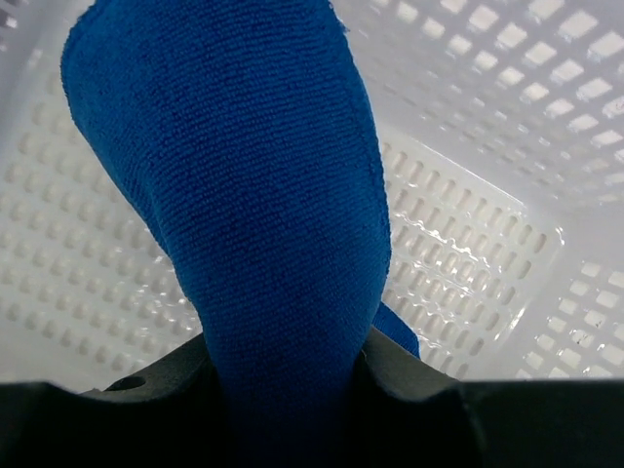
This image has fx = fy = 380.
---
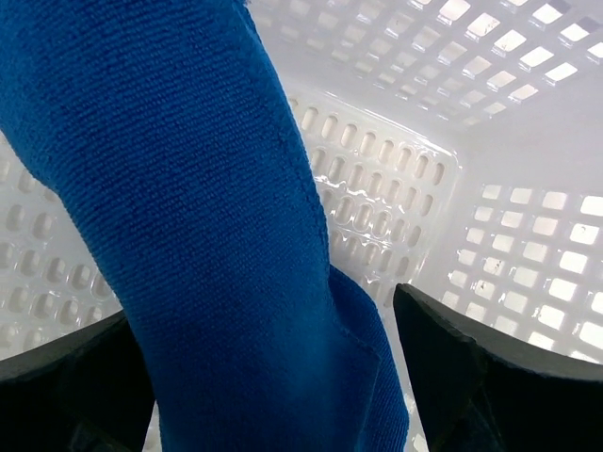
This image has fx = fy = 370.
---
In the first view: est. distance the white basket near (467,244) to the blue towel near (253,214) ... 0.152 metres
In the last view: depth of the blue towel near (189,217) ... 0.077 metres
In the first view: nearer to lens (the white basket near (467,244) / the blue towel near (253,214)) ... the blue towel
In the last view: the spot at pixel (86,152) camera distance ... 0.069 metres
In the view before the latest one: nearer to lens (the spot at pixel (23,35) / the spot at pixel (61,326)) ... the spot at pixel (23,35)
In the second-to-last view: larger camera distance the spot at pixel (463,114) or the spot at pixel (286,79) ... the spot at pixel (463,114)
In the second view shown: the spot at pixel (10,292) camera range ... 0.145 metres
